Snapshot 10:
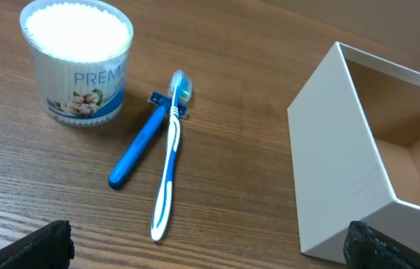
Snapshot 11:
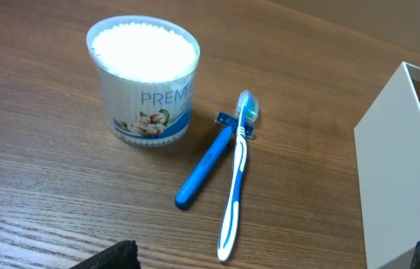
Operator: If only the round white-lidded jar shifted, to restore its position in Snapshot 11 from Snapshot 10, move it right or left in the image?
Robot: right
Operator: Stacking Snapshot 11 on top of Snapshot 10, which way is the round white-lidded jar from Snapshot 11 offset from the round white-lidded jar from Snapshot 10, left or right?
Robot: right
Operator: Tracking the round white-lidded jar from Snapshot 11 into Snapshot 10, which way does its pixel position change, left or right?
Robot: left
